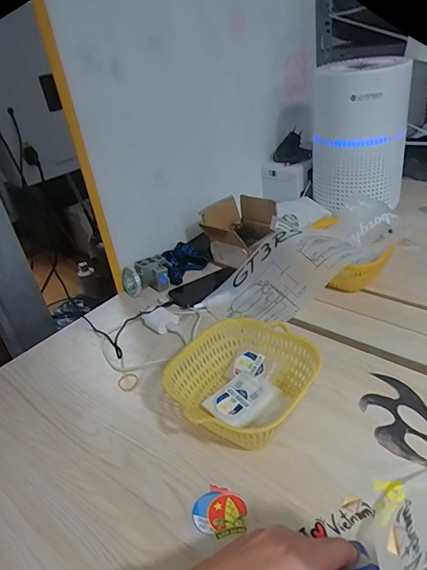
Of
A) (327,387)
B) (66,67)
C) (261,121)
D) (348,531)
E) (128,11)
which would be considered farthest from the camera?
(261,121)

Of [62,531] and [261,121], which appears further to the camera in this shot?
[261,121]

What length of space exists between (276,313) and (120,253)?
1.219ft

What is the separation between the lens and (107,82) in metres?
0.705

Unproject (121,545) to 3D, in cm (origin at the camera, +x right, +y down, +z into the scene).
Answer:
(-9.1, 25.8, 40.6)

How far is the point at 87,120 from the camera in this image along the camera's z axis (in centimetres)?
67.0

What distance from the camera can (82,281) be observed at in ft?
7.271

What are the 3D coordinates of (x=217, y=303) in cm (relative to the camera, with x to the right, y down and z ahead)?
(0.7, 3.3, 72.5)

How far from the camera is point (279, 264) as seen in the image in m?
0.710

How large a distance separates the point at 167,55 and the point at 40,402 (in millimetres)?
695

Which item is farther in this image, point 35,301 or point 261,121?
point 261,121

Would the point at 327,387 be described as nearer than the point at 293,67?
Yes

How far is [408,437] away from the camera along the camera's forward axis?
1.541 feet

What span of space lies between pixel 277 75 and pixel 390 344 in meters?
0.799

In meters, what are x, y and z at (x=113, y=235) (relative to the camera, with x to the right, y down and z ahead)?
(-0.200, -0.099, 0.819)

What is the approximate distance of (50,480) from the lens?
1.560 feet

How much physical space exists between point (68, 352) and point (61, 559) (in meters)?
0.323

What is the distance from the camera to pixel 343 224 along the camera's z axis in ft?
2.647

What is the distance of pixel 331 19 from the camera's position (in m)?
1.178

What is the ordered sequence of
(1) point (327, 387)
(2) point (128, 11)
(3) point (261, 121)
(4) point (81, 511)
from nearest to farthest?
1. (4) point (81, 511)
2. (1) point (327, 387)
3. (2) point (128, 11)
4. (3) point (261, 121)

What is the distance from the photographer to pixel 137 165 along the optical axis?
79.9 centimetres

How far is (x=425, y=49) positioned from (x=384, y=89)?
0.123m

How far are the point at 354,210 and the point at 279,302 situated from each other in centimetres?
28.2
